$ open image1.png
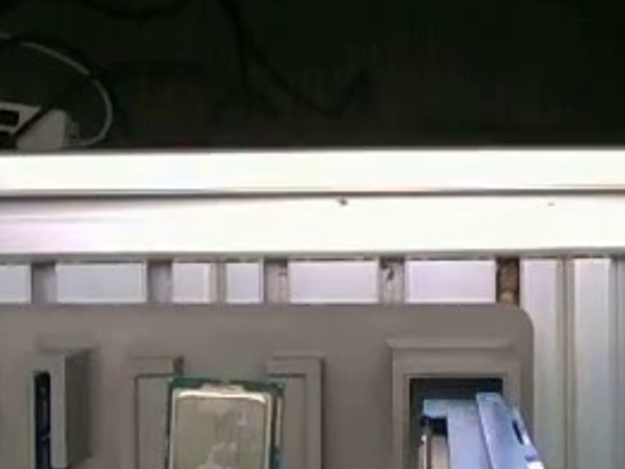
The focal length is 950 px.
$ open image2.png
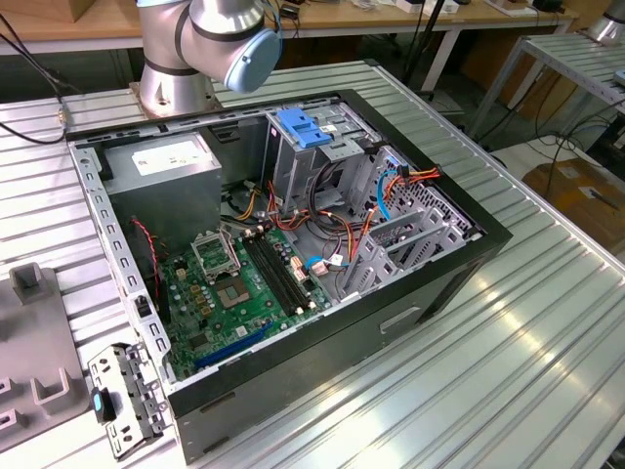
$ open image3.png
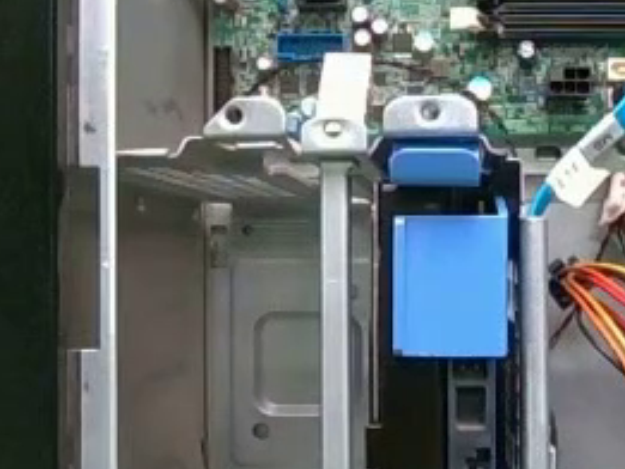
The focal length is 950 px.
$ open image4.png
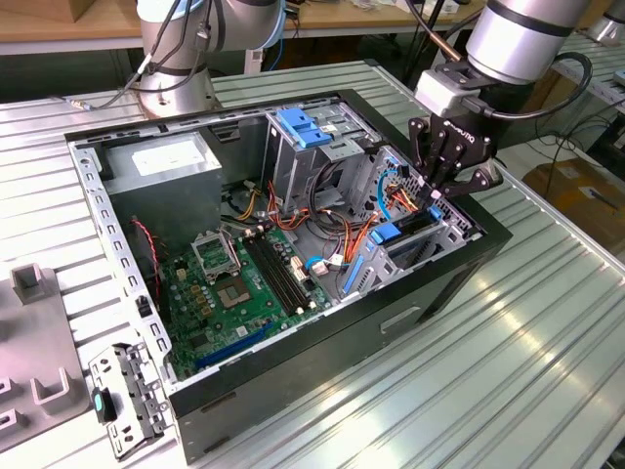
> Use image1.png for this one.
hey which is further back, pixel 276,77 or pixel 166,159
Pixel 276,77 is the farther one.
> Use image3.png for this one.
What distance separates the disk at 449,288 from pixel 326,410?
Roughly 32 mm.
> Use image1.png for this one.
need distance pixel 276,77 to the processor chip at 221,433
Roughly 900 mm in a straight line.
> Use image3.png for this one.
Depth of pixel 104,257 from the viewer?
The depth is 172 mm.
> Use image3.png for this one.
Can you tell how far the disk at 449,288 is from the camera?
Roughly 172 mm from the viewpoint.
